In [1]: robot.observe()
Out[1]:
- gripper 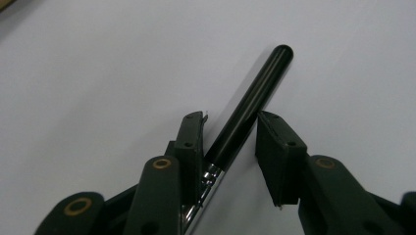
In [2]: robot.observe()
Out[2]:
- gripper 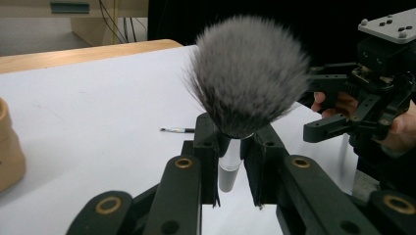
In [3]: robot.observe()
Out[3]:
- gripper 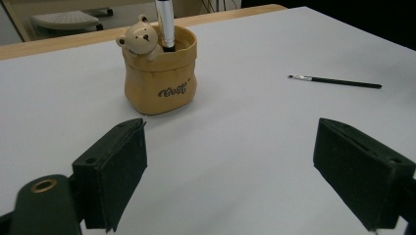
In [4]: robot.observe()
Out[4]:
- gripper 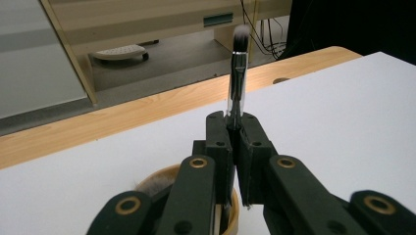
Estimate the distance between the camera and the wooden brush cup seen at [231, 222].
About 12 centimetres.
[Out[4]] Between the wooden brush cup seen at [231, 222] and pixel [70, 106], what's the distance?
Roughly 147 centimetres.
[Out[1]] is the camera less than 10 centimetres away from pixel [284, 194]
yep
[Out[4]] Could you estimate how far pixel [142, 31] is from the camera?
124 centimetres or so.
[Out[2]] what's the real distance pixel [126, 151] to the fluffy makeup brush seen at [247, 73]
~25 centimetres
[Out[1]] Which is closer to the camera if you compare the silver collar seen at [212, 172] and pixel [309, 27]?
The nearer one is the silver collar seen at [212, 172].
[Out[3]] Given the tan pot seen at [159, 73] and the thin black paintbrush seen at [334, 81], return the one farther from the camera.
The thin black paintbrush is further away.
